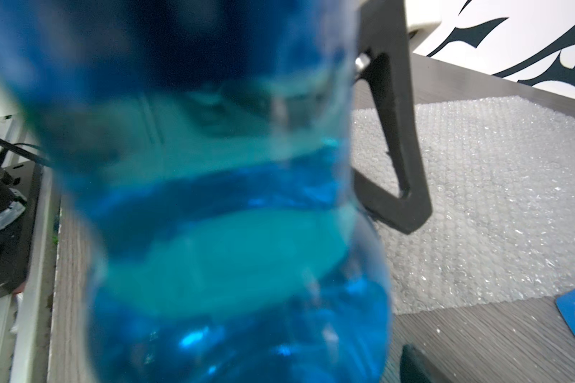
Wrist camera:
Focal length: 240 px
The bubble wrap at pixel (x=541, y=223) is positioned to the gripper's right.
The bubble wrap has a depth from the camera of 21.5 cm.
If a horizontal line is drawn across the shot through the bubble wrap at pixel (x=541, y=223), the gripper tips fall below it.
